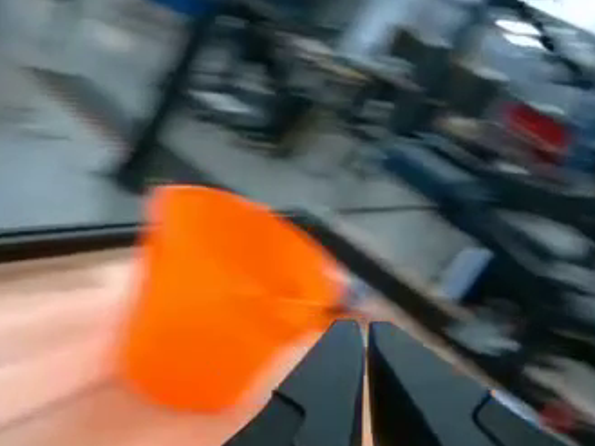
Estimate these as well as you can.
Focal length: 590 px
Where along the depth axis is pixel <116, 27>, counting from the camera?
Looks like 4374 millimetres.
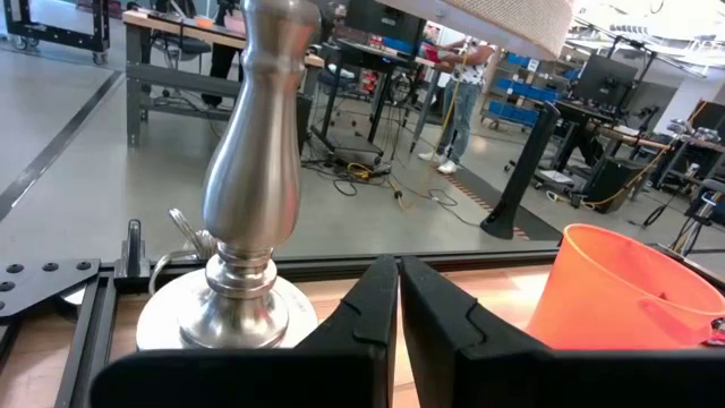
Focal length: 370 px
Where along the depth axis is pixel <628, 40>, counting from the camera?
Looks like 4107 millimetres.
